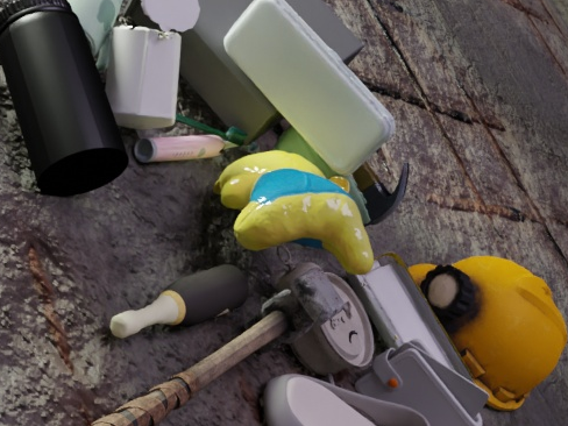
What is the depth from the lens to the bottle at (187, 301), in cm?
98.3
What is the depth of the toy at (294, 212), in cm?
109.6
